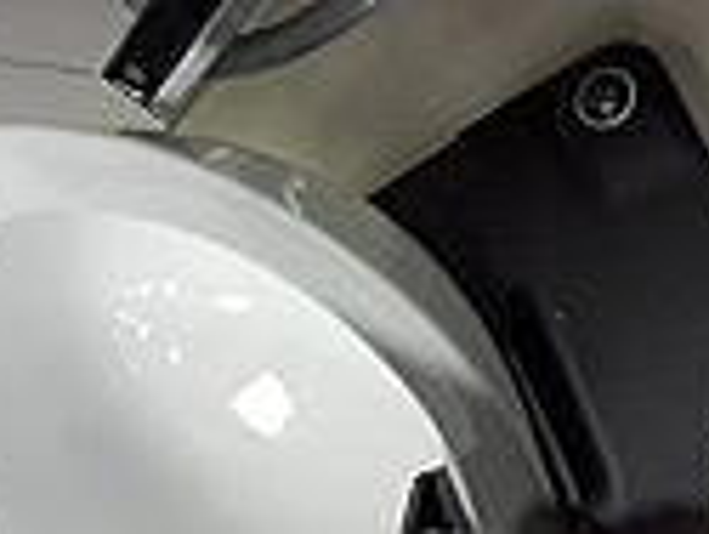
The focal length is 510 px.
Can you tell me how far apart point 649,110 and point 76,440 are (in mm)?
476

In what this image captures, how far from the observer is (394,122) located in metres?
0.93

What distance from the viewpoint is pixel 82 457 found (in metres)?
0.20

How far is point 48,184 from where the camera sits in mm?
173

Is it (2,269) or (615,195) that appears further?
(615,195)

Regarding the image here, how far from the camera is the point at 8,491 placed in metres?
0.20

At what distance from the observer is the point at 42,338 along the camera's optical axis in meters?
0.19

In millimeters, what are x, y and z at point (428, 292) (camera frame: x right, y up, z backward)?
(24, -8, -167)

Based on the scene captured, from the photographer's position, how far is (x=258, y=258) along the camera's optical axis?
158 millimetres

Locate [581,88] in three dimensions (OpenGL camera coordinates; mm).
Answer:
(211, 167, -461)

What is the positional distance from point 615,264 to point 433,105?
518 millimetres

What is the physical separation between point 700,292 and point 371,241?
1.233 ft

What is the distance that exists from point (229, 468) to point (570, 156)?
1.391ft

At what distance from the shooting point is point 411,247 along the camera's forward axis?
0.618 feet

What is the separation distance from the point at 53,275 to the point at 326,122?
2.980ft

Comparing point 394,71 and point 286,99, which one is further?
point 286,99

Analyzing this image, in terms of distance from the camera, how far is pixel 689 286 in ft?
1.36

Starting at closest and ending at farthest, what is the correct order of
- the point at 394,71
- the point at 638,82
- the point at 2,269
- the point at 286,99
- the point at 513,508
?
the point at 513,508, the point at 2,269, the point at 638,82, the point at 394,71, the point at 286,99

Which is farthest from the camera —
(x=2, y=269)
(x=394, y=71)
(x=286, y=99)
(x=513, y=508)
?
(x=286, y=99)

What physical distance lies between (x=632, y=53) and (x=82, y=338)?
0.48 meters

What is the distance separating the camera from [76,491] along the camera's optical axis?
7.77 inches

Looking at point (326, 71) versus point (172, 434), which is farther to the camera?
point (326, 71)

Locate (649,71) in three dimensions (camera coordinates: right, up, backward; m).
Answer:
(0.260, 0.173, -0.431)
